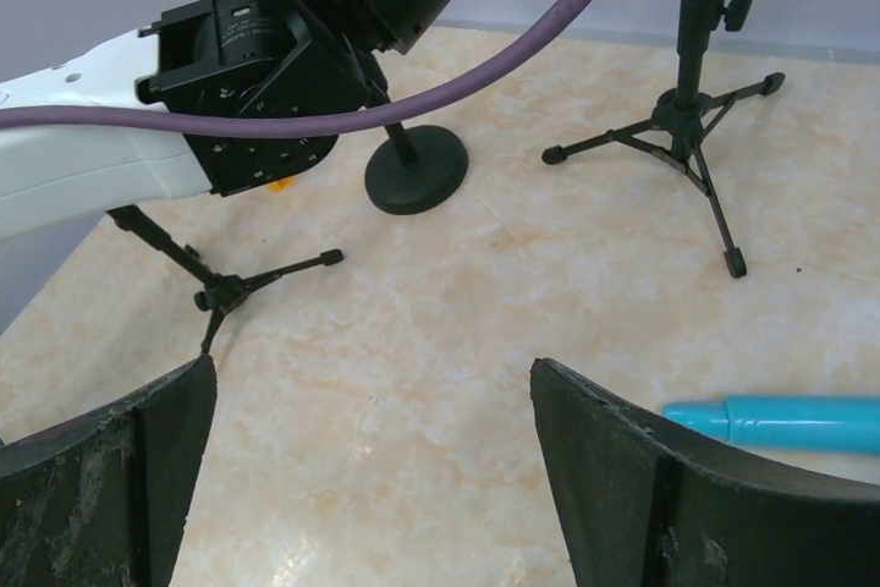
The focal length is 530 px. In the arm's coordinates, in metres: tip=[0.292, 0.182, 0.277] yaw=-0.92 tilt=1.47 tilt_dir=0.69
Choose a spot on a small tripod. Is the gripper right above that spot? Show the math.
Small tripod: pixel (682, 104)
Spot straight below the gripper: (519, 534)
Gap right in the picture ≈ 0.168 m
Gap up in the picture ≈ 0.264 m
Picture right, in the arm's axes = (cos(yaw), sin(yaw)) = (cos(-0.92), sin(-0.92)) = (0.606, -0.796)
Picture up, in the arm's axes = (-sin(yaw), cos(yaw)) = (0.796, 0.606)
Move = gap right × picture right + gap up × picture up = 0.168 × (0.606, -0.796) + 0.264 × (0.796, 0.606) = (0.312, 0.026) m
Target = tip + move = (0.292, 0.182) + (0.312, 0.026) = (0.604, 0.208) m
Distance to move = √(0.312² + 0.026²) = 0.313 m
Lined up (within 0.02 m)? 0.313 ≥ 0.02, so no
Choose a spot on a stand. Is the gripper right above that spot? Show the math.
Stand: pixel (225, 292)
Spot straight below the gripper: (519, 534)
Gap right in the picture ≈ -0.252 m
Gap up in the picture ≈ 0.231 m
Picture right, in the arm's axes = (cos(yaw), sin(yaw)) = (cos(-0.92), sin(-0.92)) = (0.606, -0.796)
Picture up, in the arm's axes = (-sin(yaw), cos(yaw)) = (0.796, 0.606)
Move = gap right × picture right + gap up × picture up = -0.252 × (0.606, -0.796) + 0.231 × (0.796, 0.606) = (0.031, 0.341) m
Target = tip + move = (0.292, 0.182) + (0.031, 0.341) = (0.323, 0.523) m
Distance to move = √(0.031² + 0.341²) = 0.342 m
Lined up (within 0.02 m)? 0.342 ≥ 0.02, so no
